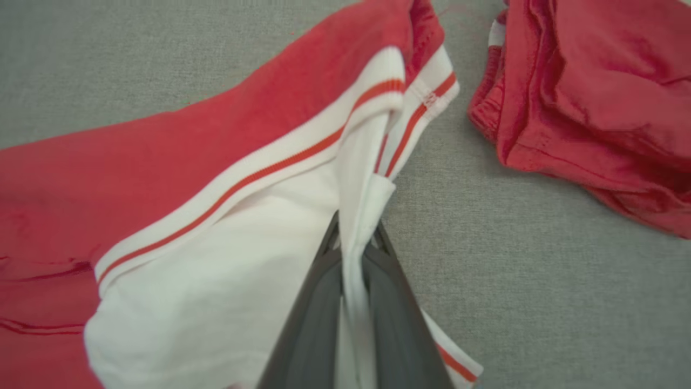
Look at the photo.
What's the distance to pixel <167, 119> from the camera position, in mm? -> Looks like 165mm.
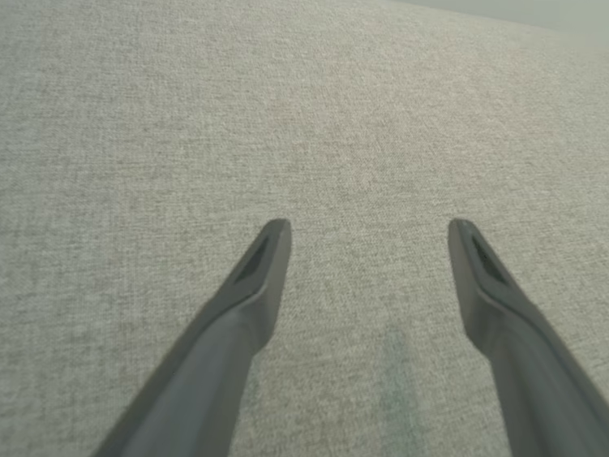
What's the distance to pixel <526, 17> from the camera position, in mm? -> Looks like 687mm.
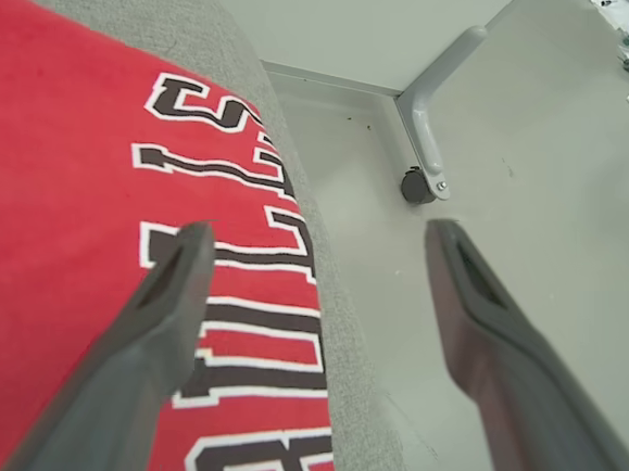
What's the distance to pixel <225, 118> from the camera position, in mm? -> Looks like 184mm.
